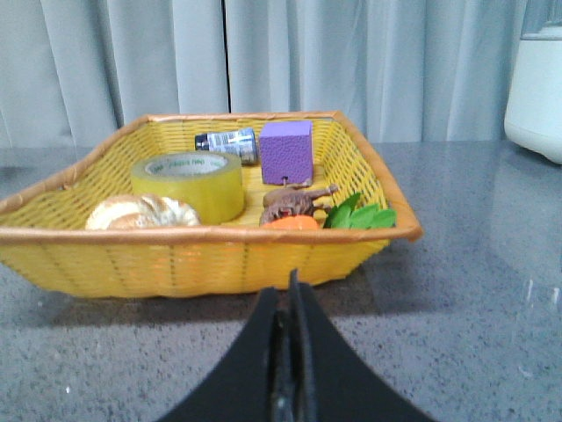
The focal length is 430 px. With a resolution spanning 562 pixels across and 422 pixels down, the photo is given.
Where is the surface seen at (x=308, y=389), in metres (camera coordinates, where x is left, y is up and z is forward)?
(-0.005, -0.030, 0.069)

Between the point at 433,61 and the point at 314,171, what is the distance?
12.94 inches

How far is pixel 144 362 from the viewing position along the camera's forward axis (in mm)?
256

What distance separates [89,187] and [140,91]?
0.365 metres

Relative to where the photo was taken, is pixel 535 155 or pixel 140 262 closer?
pixel 140 262

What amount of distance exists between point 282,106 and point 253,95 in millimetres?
54

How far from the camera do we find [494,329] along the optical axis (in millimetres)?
275

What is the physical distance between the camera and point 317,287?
326 mm

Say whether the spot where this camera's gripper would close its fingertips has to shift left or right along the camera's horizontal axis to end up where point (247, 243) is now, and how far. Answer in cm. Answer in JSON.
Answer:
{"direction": "left", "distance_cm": 2.2}

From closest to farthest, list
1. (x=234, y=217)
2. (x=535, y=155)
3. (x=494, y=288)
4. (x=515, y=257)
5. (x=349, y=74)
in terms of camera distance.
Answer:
(x=494, y=288)
(x=515, y=257)
(x=234, y=217)
(x=535, y=155)
(x=349, y=74)

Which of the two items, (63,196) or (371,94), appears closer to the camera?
(63,196)

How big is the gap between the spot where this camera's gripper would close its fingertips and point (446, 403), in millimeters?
151

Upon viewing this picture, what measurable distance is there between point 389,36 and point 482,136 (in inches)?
9.49

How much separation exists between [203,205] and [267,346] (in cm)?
32.8

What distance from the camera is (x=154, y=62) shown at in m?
0.735

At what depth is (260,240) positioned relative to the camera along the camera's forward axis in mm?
256

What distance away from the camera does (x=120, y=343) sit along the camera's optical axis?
27.3 cm

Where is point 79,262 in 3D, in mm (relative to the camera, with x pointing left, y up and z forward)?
(123, -38, 269)

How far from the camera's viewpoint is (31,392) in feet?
0.774

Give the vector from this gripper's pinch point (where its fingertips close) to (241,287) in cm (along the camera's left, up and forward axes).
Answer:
(2.9, -2.7, 18.1)

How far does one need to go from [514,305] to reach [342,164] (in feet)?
0.758

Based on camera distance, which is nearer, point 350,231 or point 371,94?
point 350,231

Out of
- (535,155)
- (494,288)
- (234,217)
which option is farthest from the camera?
(535,155)

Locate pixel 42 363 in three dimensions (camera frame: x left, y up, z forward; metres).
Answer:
(0.139, -0.096, 0.257)

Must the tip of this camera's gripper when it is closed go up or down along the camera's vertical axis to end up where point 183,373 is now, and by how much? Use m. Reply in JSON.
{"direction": "down", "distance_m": 0.065}

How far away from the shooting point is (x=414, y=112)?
0.743 metres

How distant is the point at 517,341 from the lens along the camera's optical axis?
264 mm
